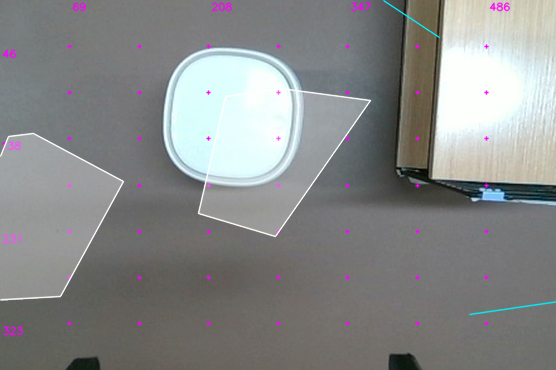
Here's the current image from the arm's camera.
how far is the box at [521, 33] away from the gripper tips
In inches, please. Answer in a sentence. Distance is 15.5 inches.
